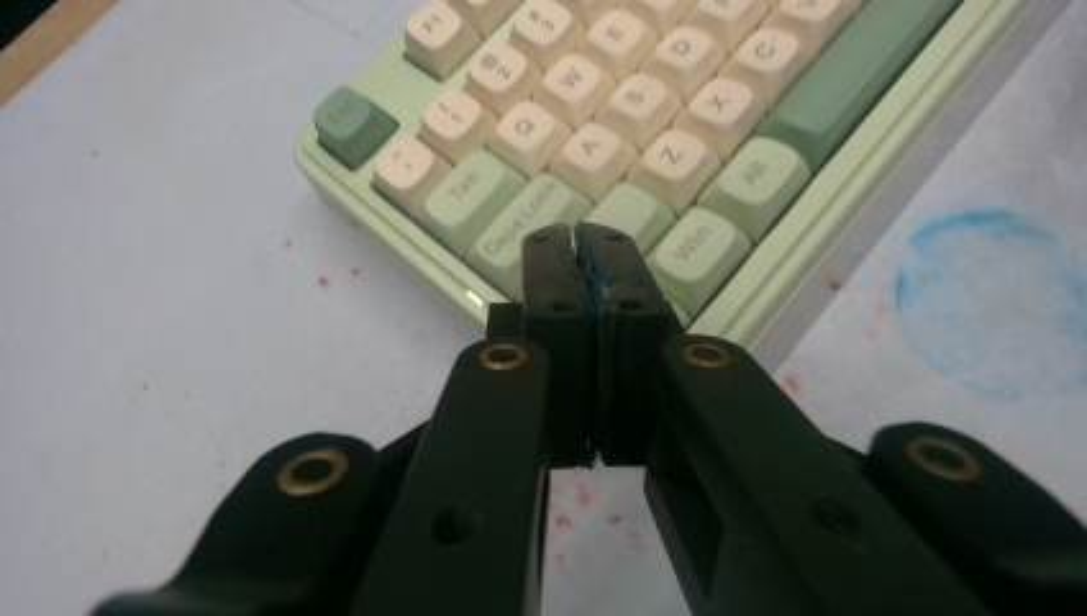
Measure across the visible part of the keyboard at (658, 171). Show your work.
True size ≈ 16.4 cm
Edge pixels: (303, 171), (893, 171)
Size in the image = 893 - 303 = 590 px
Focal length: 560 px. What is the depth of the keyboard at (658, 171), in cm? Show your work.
Depth = focal length * true size / size in the image = 560 * 16.4 / 590 = 15.6 cm
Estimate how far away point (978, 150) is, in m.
0.149
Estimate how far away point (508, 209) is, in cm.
14.1
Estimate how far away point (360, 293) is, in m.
0.180
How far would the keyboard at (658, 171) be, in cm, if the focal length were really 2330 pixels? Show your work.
Depth = focal length * true size / size in the image = 2330 * 16.4 / 590 = 64.8 cm
